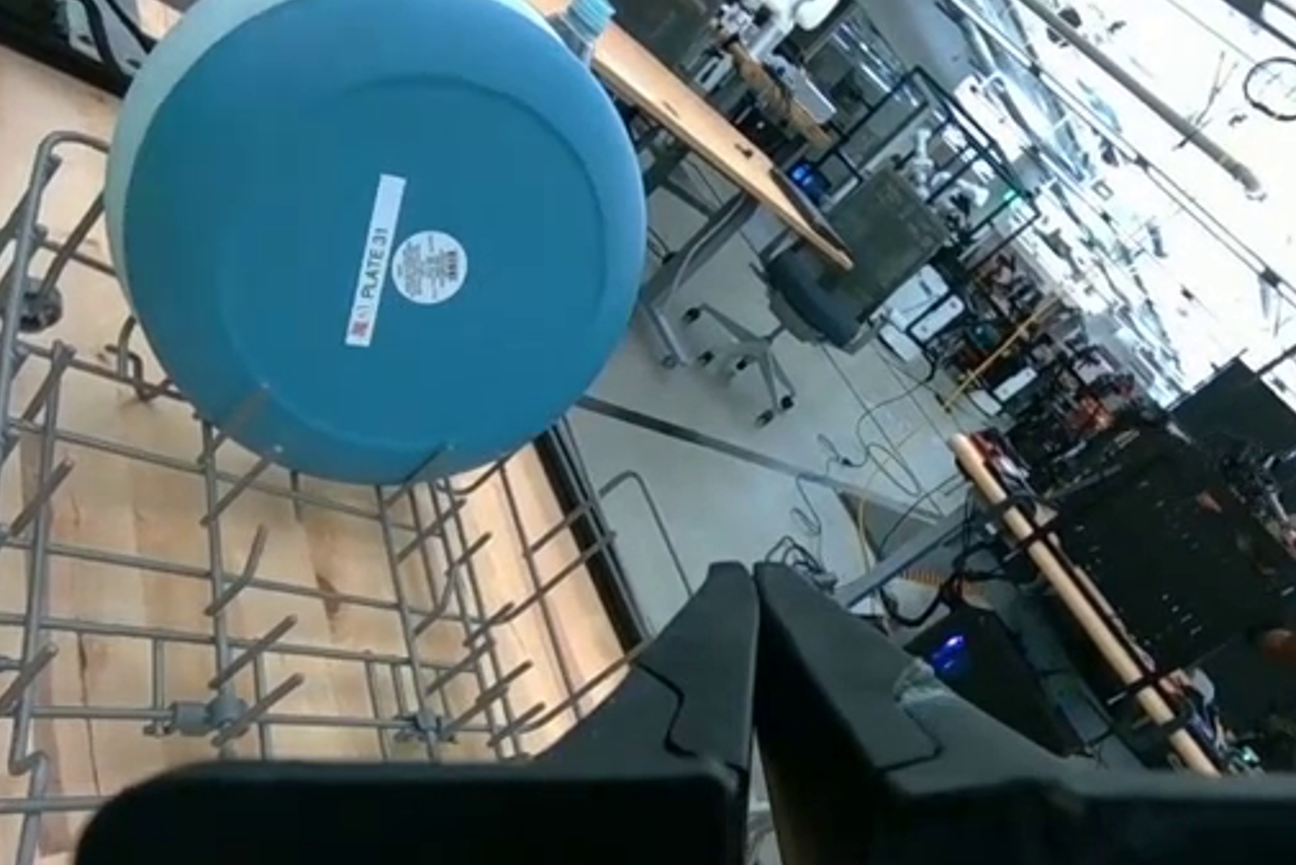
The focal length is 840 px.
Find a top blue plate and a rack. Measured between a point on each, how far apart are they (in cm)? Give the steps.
Top blue plate: pixel (378, 196), depth ≈ 36.0 cm
Rack: pixel (180, 607), depth ≈ 38.6 cm
Difference in the image plane ≈ 21.0 cm
Depth difference = 38.6 - 36.0 = 2.6 cm
Distance = sqrt(difference in the image plane^2 + depth difference^2) = sqrt(21.0^2 + 2.6^2) = 21.2 cm
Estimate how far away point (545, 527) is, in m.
0.617
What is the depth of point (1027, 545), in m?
2.186
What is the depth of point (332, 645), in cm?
43.4
